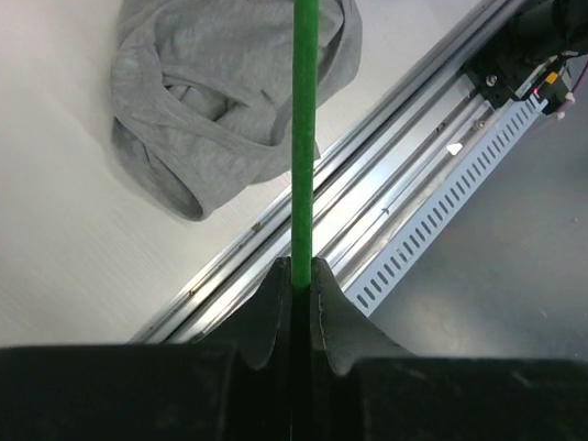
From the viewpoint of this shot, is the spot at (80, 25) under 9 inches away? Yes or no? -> no
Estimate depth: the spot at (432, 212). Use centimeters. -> about 48.3 centimeters
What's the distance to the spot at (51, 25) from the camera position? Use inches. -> about 13.6 inches
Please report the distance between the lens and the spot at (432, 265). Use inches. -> about 19.1 inches
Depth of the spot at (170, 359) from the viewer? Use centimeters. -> about 3.4 centimeters
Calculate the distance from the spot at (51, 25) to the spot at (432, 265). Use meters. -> about 0.436 meters
